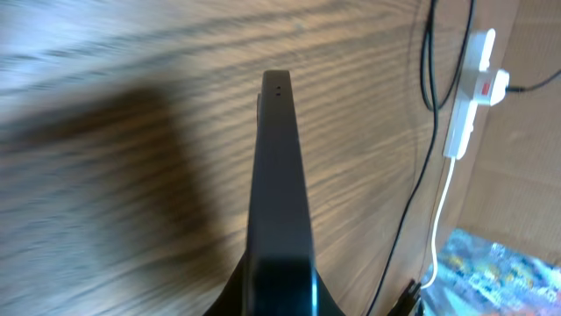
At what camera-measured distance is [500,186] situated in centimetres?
80.3

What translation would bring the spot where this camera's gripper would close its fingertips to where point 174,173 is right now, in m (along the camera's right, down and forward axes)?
(-0.049, -0.027, 0.037)

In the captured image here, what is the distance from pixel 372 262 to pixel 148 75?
36.3cm

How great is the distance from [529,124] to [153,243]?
930 millimetres

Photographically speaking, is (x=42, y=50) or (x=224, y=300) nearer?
(x=224, y=300)

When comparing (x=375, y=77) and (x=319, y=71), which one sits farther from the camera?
(x=375, y=77)

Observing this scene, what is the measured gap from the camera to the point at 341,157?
243mm

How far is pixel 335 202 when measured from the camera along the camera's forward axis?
0.837 feet

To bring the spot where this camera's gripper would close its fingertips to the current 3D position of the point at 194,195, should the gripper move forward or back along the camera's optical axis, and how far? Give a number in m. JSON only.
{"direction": "forward", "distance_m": 0.049}

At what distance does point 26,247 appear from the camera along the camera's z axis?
0.322 feet

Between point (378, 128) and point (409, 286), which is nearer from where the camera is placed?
point (378, 128)

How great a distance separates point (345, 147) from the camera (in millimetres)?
244

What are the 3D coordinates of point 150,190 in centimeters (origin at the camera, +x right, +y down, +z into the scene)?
(-5.8, 1.4, 12.6)

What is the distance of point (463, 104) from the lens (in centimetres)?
46.4

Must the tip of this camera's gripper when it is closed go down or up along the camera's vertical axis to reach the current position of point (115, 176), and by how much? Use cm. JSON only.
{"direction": "up", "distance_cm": 2.6}

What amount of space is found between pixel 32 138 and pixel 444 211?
2.508 feet

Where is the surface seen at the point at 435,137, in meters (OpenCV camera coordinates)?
(0.221, -0.030, 0.407)

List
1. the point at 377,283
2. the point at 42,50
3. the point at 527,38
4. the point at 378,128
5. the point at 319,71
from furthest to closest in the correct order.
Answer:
the point at 527,38, the point at 377,283, the point at 378,128, the point at 319,71, the point at 42,50

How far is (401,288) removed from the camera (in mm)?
551

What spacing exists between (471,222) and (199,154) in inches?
38.98

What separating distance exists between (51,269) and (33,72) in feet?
0.232

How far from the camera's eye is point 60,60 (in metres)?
0.092

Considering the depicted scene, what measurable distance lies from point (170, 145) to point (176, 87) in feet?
0.084

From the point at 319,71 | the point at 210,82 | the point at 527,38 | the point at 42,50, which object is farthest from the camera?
the point at 527,38

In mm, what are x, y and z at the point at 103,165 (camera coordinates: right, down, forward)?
(-69, 3, 110)

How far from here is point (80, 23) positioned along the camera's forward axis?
0.093 meters

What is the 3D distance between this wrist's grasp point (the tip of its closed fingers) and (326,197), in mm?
152
